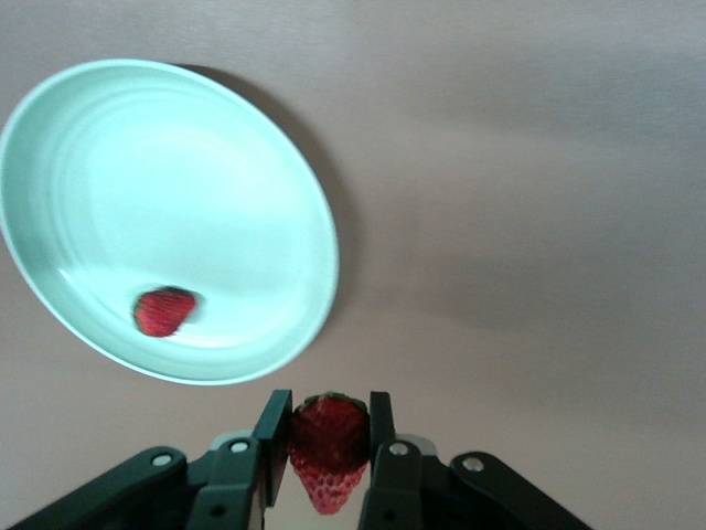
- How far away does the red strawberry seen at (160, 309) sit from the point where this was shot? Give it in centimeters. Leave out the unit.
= 26.7
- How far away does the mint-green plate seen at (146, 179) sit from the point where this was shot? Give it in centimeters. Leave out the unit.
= 25.1
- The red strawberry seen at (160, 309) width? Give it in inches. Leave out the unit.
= 1.2
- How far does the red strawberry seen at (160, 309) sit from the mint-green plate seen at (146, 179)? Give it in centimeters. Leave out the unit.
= 8.0
